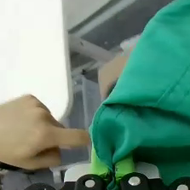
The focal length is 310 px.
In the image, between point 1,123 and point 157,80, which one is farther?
point 1,123

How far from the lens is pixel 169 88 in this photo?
0.14 meters

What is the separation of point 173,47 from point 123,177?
6.9 cm

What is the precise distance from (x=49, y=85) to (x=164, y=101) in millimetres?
625

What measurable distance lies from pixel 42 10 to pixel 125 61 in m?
0.38

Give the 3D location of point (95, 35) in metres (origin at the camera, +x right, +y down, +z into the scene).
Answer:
(-0.003, -0.396, 2.041)

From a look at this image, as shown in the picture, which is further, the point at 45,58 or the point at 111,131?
the point at 45,58

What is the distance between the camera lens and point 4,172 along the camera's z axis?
2.52 meters

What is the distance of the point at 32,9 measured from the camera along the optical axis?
88.9 cm

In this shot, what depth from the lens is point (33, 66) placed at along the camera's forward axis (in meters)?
0.82

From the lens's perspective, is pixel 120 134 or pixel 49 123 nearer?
pixel 120 134

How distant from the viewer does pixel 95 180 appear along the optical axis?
4.48 inches

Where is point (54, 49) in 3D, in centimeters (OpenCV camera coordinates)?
(-10.3, -11.1, 76.4)

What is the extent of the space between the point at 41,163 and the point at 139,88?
0.22 m

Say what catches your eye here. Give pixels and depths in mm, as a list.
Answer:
- white table [11,48]: 933 mm

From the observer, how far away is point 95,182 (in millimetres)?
113

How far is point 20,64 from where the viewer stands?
34.15 inches

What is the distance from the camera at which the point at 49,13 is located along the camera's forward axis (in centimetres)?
81.7
